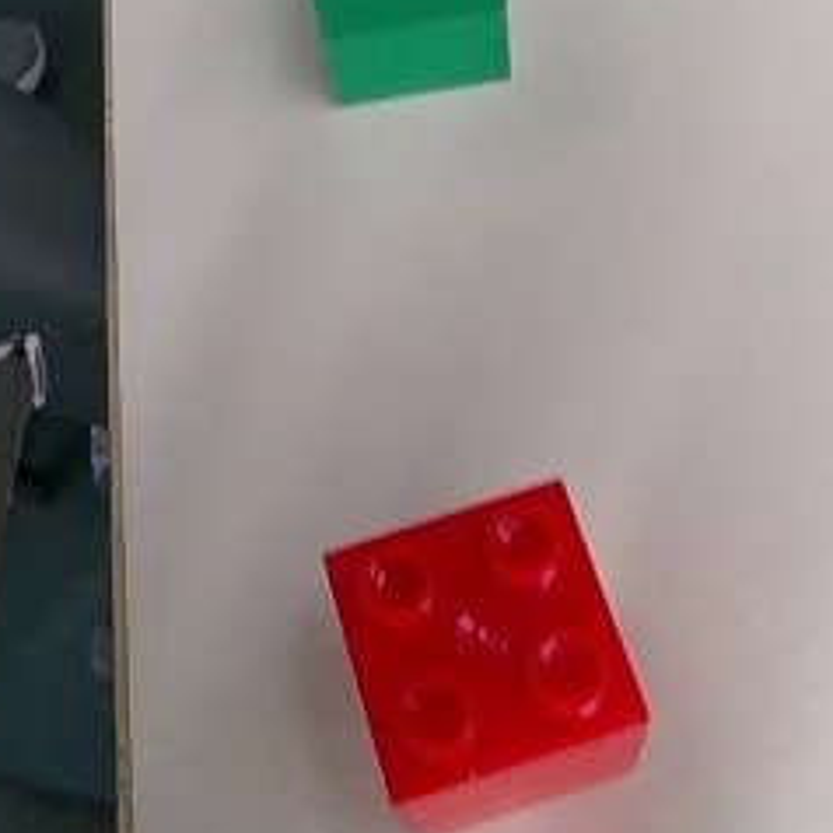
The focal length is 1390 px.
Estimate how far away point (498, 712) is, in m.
0.153
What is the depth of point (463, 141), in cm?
23.8
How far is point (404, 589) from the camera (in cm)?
16.1
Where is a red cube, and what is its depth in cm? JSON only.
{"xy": [498, 684], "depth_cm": 15.4}
